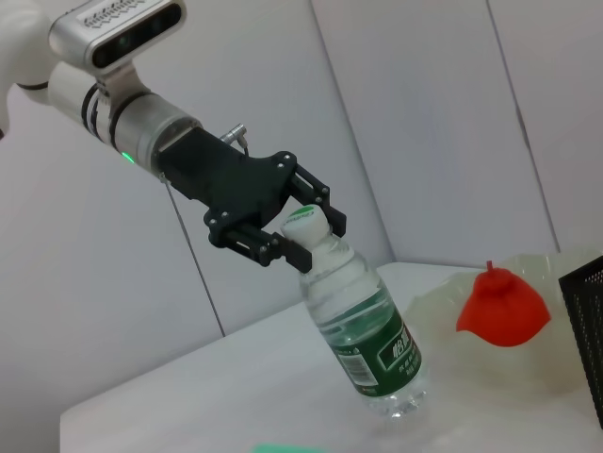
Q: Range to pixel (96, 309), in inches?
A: 34.0 inches.
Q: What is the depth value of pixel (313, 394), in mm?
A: 597 millimeters.
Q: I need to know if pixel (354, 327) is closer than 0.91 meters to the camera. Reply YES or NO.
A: YES.
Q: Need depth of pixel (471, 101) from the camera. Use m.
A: 0.730 meters.
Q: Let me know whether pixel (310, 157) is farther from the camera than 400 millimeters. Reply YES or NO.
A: YES.
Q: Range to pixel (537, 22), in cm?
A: 60.1 centimeters.
